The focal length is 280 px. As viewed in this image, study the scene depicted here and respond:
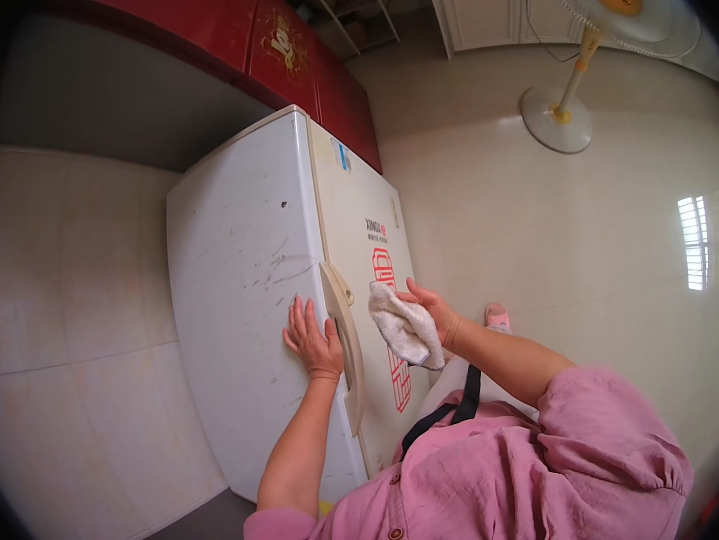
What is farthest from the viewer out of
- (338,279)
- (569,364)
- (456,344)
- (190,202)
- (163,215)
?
(163,215)

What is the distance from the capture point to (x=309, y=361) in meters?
0.462

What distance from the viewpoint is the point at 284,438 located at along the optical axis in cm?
33.7

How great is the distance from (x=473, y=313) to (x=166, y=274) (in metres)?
1.197

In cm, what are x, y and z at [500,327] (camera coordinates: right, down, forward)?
(59.2, 24.2, 103.6)

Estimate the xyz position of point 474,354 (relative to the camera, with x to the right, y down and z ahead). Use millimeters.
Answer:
(169, 124, 369)

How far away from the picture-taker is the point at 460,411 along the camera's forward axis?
1.189 feet

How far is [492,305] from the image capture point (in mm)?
1087

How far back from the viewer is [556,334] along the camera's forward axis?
100.2 cm

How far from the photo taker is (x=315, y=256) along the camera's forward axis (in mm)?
501

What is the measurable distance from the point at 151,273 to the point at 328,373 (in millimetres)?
667

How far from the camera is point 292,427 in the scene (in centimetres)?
35.6

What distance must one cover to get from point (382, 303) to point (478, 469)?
0.294 meters

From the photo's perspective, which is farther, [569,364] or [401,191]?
[401,191]

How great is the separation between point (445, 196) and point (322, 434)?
1.140 m

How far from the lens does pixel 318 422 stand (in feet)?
1.204

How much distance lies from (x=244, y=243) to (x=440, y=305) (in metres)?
0.413

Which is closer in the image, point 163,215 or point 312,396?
point 312,396

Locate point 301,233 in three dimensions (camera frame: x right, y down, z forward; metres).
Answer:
(-0.107, -0.067, 0.500)

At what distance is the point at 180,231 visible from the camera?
658 millimetres

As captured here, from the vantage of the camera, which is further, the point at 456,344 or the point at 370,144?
the point at 370,144

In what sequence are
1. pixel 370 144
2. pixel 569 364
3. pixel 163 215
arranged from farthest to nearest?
pixel 370 144 → pixel 163 215 → pixel 569 364

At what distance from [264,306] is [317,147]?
1.216ft
